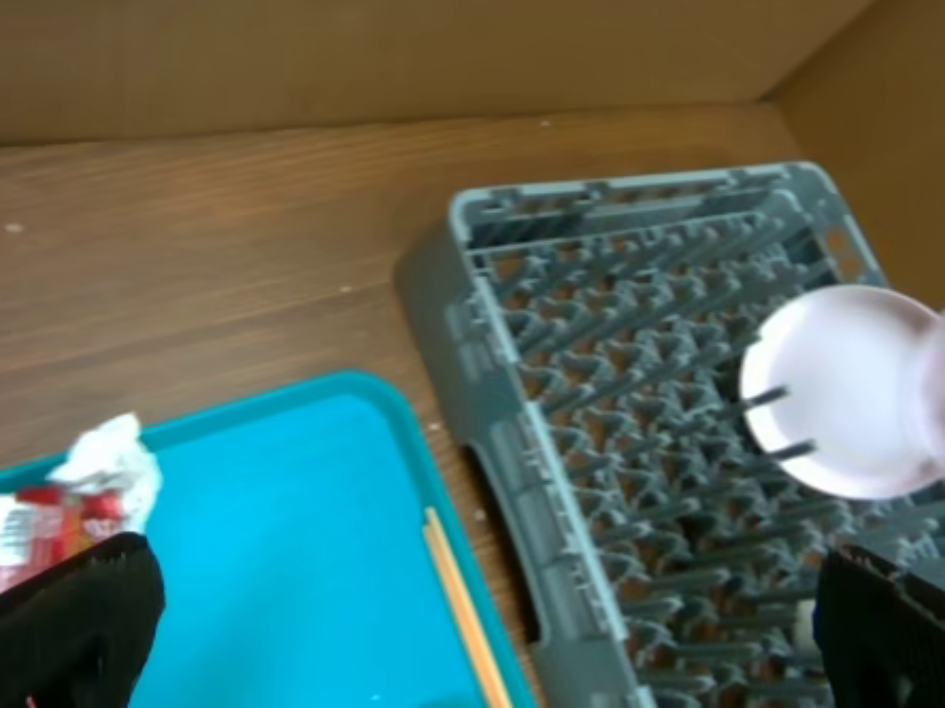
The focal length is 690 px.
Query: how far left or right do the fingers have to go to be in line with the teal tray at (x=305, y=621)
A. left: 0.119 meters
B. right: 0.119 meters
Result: A
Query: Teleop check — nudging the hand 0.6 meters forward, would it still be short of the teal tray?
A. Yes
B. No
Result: B
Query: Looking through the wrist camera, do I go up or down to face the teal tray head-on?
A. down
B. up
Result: A
